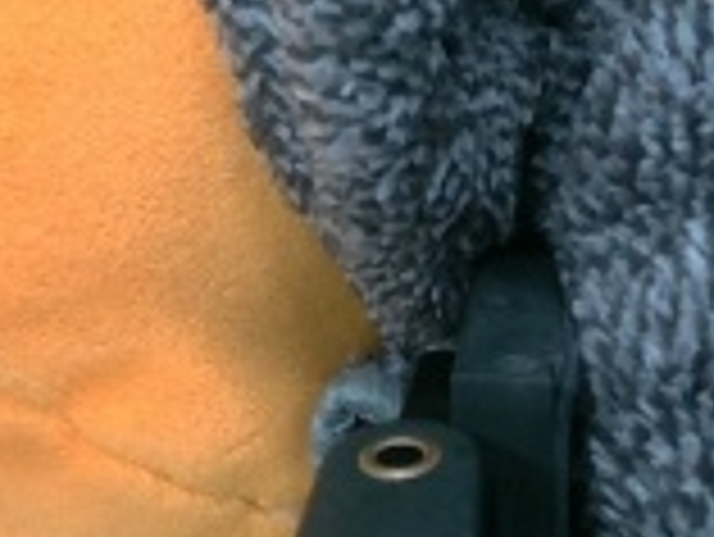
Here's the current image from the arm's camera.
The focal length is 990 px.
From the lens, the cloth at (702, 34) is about 70 mm away.
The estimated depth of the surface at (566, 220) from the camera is 79 mm.
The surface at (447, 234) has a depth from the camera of 85 mm.
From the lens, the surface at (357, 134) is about 78 mm away.
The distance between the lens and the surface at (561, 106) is 78 mm.
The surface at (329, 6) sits 73 mm from the camera.
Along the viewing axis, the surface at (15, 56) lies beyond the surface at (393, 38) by 32 mm.
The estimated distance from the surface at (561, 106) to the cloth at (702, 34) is 13 mm.
